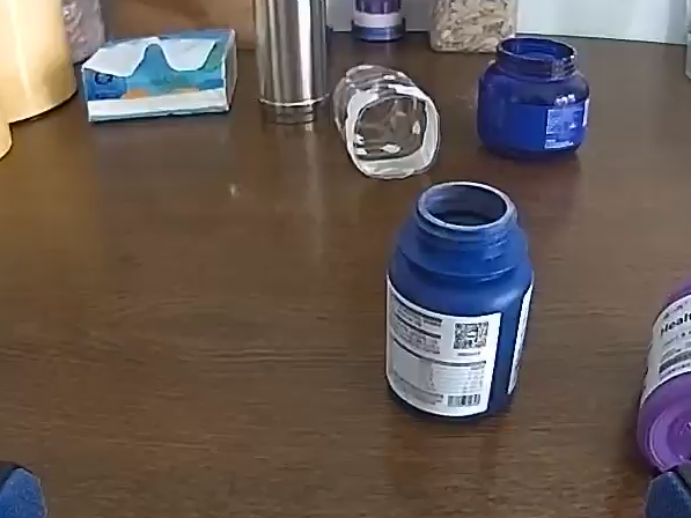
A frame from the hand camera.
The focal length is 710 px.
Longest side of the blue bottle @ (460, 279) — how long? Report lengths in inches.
I'd guess 4.0 in.
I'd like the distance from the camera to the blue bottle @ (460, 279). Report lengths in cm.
Approximately 27.6 cm.
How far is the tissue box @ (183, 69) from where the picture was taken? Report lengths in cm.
Its depth is about 57.5 cm.
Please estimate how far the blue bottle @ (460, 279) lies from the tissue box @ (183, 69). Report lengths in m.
Close to 0.386 m.
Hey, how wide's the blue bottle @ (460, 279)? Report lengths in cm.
Looks like 5.9 cm.
